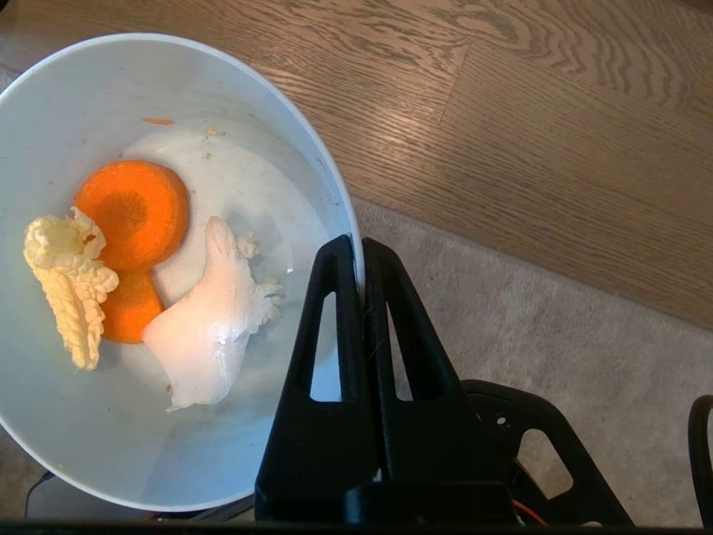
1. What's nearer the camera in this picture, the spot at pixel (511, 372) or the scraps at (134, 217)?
scraps at (134, 217)
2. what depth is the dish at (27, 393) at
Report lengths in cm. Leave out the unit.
13.0
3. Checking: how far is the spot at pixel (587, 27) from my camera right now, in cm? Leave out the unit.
71.8
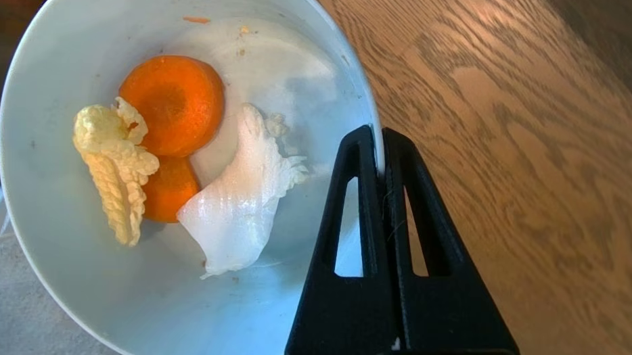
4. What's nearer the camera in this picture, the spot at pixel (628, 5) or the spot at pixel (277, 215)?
spot at pixel (277, 215)
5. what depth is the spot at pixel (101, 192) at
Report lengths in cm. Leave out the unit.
15.1
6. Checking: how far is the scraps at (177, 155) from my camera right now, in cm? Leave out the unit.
16.1
